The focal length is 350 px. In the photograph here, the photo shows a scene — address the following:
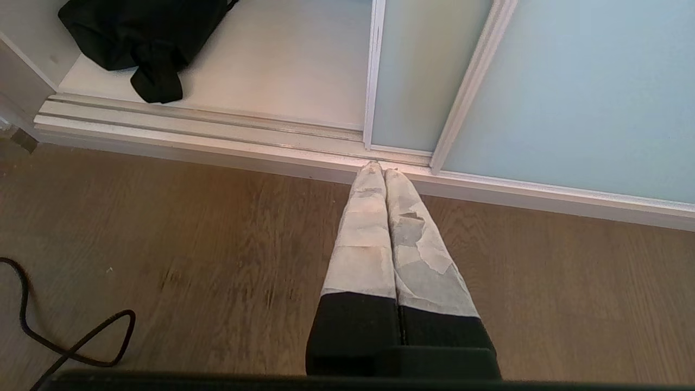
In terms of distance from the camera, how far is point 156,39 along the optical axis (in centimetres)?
79.4

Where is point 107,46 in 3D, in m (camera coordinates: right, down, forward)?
(-0.567, -0.353, 0.810)

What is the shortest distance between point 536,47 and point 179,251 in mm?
738

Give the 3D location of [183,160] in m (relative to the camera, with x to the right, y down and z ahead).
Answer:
(-0.395, -0.087, 0.829)

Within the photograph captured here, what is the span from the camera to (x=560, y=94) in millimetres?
516

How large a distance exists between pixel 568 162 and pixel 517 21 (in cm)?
34.1

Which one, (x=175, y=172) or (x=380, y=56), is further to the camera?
(x=175, y=172)

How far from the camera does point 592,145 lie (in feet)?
1.987

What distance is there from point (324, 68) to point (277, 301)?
56.2 centimetres

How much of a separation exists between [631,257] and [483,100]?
541 mm

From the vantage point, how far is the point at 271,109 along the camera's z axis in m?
0.810

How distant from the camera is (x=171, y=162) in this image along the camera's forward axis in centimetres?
83.0

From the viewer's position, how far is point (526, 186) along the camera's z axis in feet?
2.400

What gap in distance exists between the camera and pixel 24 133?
808 millimetres

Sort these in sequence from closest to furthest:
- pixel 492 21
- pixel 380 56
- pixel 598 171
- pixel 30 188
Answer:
pixel 492 21
pixel 380 56
pixel 598 171
pixel 30 188

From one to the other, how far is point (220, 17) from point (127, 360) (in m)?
0.824

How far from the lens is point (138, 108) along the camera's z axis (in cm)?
80.9

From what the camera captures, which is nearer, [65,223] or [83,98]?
[65,223]

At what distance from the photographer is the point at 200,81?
840 millimetres

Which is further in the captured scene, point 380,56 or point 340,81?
point 340,81

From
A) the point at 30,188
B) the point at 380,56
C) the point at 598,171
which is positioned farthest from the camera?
the point at 30,188

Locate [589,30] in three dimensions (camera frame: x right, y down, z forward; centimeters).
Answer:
(29.8, -20.6, 42.3)

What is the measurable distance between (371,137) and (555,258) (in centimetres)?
47.7
